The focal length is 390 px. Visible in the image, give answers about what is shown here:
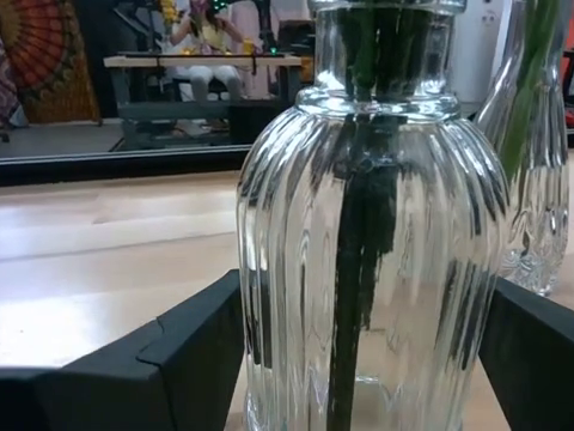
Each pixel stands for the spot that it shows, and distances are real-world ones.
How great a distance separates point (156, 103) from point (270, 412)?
304.3 centimetres

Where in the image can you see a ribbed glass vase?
(371,228)

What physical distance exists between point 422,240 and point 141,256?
7.89 inches

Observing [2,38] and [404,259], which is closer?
[404,259]

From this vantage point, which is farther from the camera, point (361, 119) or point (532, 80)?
point (532, 80)

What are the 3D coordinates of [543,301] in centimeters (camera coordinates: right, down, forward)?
(5.6, 1.9, 7.9)

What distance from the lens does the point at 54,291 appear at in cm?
20.6

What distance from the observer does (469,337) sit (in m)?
0.082

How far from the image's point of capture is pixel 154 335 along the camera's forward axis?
0.231 ft

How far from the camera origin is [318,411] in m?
0.088

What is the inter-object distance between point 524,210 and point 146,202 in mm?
261

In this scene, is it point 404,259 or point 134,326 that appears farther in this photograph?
point 134,326

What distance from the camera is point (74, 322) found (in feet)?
0.604

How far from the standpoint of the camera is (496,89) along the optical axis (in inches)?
6.98

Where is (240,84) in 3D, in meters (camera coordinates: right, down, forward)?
(-0.351, -1.018, 3.066)

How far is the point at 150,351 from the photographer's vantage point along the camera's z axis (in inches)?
2.56

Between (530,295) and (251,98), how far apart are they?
2.977 meters

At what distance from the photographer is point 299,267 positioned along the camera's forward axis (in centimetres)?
7.7
